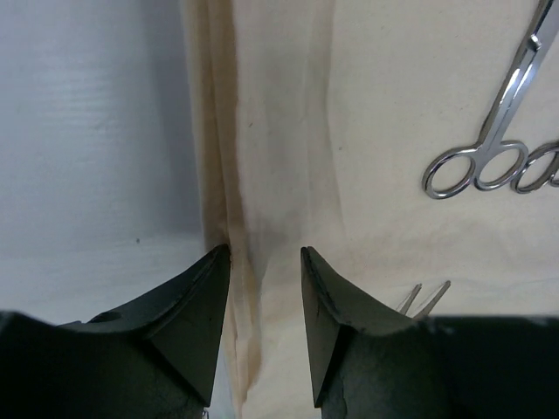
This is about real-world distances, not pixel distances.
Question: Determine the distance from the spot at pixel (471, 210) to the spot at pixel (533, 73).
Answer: 7.4 cm

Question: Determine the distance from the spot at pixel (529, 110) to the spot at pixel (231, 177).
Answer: 13.1 cm

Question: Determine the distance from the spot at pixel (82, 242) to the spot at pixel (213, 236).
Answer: 5.2 cm

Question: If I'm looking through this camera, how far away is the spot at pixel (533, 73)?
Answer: 13.2 cm

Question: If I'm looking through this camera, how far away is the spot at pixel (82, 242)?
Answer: 13.7 cm

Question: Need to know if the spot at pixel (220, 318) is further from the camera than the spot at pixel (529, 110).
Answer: no

